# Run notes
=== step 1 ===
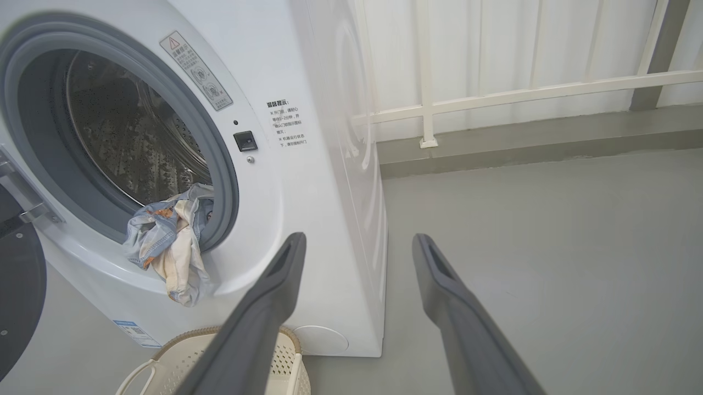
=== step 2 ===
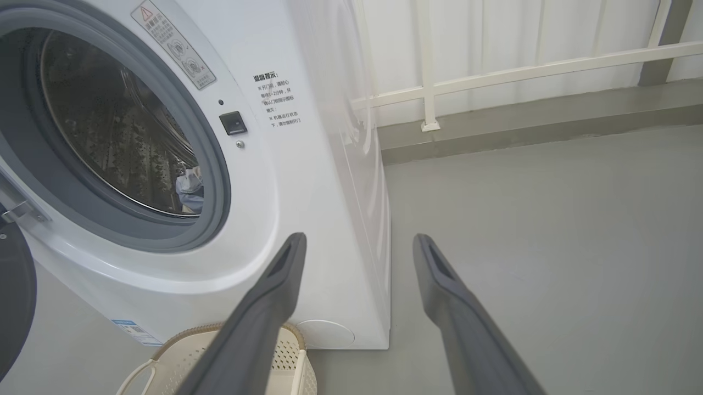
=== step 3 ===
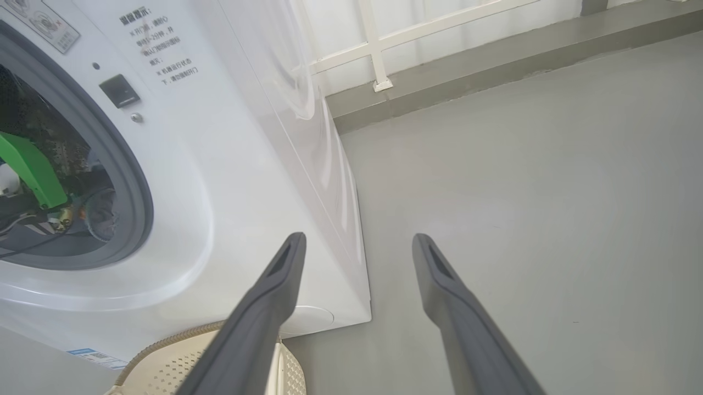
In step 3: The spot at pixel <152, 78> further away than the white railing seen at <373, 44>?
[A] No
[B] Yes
A
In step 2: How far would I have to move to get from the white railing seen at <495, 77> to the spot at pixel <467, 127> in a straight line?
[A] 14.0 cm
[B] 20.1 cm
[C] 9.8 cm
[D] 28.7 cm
B
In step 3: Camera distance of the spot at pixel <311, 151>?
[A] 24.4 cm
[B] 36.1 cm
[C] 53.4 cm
B
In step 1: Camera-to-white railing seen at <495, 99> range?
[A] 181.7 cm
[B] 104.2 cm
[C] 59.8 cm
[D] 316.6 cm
B
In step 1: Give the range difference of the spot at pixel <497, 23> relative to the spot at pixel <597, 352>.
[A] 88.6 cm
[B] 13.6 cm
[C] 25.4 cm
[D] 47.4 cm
D
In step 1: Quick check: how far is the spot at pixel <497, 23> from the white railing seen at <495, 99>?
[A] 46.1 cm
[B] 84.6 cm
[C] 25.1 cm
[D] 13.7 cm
C
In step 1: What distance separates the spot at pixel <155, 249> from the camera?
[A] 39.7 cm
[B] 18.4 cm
A
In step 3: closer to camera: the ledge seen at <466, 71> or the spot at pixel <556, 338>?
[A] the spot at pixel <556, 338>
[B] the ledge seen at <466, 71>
A
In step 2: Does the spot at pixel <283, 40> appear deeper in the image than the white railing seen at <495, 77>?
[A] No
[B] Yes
A
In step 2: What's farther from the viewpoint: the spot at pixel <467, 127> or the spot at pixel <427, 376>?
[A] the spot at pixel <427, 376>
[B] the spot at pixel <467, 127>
B
